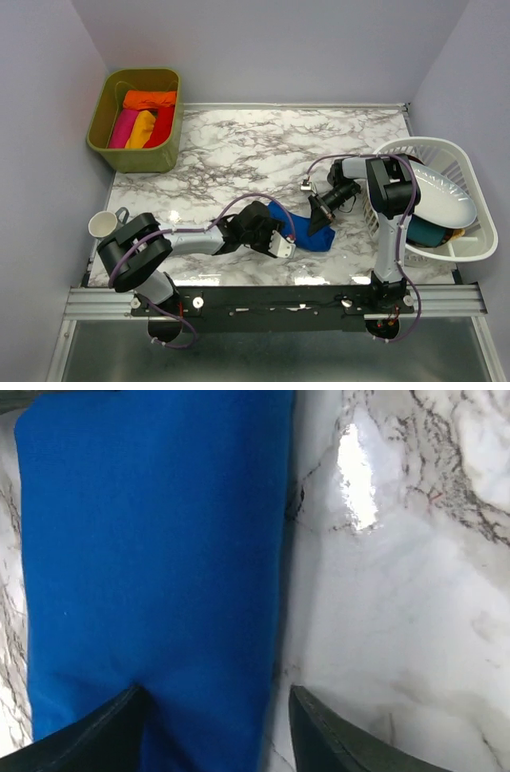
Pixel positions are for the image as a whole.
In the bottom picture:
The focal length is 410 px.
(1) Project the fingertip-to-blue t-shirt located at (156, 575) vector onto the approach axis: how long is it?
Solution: Around 17 millimetres.
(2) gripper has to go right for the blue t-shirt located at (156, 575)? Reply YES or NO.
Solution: NO.
